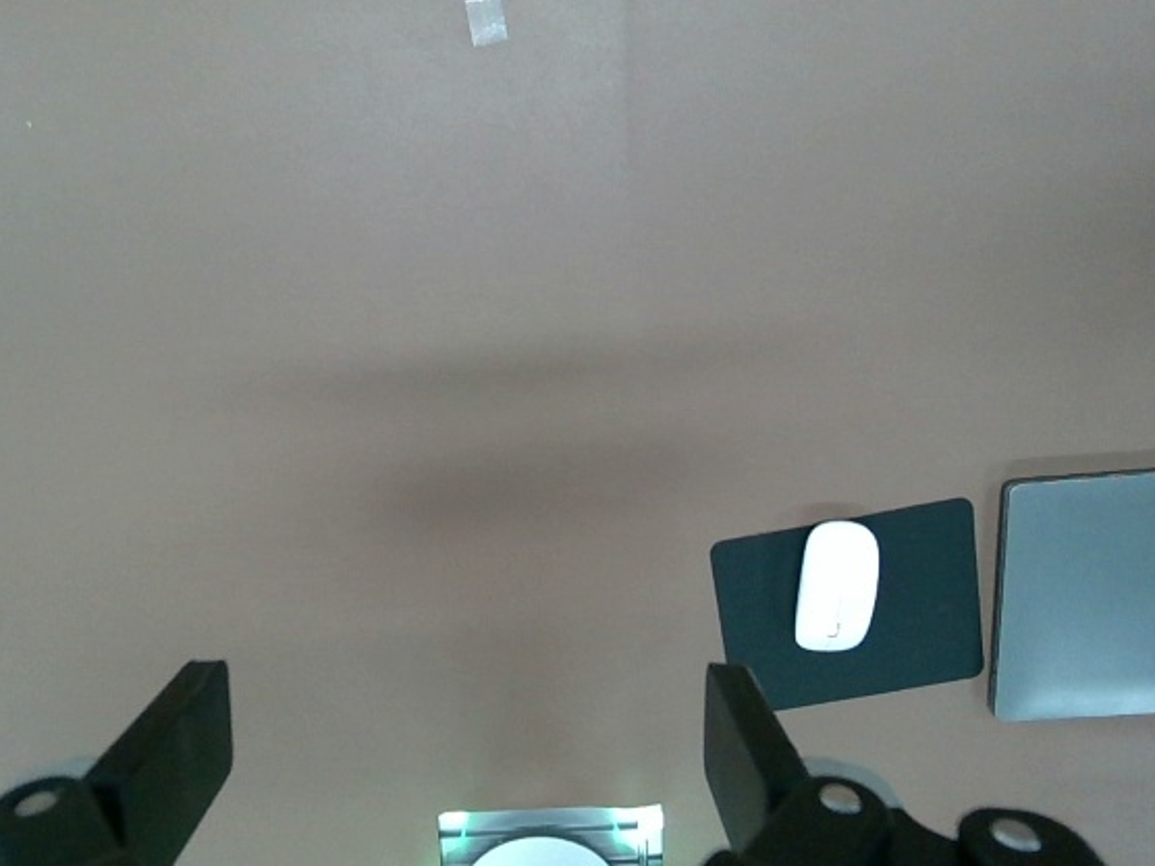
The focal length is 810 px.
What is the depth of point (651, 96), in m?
0.549
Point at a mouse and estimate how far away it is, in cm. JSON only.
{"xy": [838, 576], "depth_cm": 61.8}
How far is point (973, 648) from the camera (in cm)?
64.8
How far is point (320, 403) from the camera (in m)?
0.605
